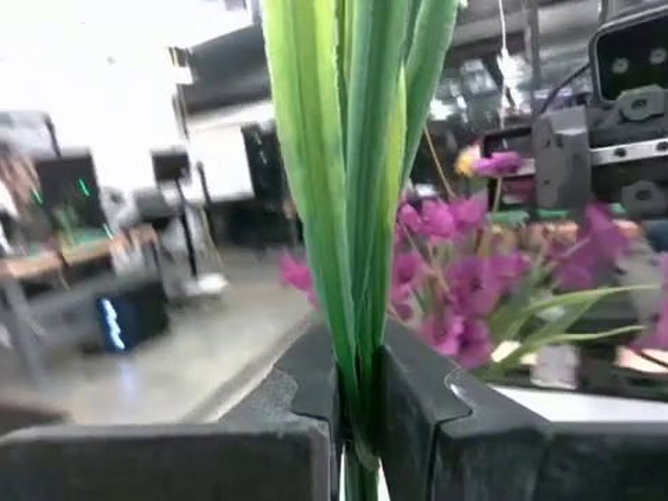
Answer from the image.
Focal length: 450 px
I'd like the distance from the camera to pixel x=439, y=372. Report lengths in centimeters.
7.4 cm.
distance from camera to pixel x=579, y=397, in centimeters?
65.2 cm.
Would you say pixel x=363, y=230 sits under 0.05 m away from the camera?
No.
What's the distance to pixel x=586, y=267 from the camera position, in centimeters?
28.1 cm.
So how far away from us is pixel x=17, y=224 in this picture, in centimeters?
308.6 cm.
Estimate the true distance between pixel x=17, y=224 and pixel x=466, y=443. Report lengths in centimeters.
380.1 cm.
